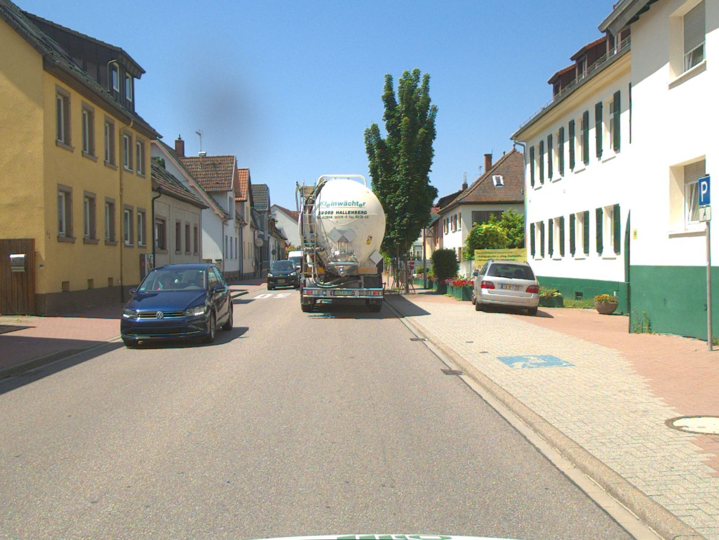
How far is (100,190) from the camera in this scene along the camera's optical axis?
82.0 feet

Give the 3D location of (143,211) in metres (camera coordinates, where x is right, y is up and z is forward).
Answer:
(-9.01, 2.31, 30.15)

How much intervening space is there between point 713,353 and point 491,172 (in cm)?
5204

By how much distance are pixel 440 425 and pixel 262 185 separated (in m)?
72.5

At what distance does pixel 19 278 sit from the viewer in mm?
20053

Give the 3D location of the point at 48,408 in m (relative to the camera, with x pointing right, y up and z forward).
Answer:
(-3.49, -1.48, 8.14)

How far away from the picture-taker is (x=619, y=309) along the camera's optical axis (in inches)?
917

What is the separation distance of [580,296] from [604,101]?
746cm

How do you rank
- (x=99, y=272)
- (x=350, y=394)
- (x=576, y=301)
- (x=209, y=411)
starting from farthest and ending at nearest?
(x=576, y=301) > (x=99, y=272) > (x=350, y=394) > (x=209, y=411)

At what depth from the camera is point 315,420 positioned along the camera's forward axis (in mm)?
7216

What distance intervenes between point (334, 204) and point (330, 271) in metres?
1.82

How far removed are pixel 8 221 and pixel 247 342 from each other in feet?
32.5

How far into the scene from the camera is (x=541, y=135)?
1360 inches

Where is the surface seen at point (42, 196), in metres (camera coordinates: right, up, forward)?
(-8.86, 1.94, 20.19)

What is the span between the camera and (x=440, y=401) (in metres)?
8.34

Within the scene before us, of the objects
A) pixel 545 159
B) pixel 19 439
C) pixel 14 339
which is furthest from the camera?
pixel 545 159

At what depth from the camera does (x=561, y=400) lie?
7946 millimetres

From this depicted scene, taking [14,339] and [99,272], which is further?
[99,272]

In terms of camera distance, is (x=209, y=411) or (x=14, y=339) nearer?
(x=209, y=411)

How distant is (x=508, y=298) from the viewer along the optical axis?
67.1ft

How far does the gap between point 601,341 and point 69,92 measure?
17.3 m

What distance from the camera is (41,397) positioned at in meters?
8.81

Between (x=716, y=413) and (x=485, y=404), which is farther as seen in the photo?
(x=485, y=404)
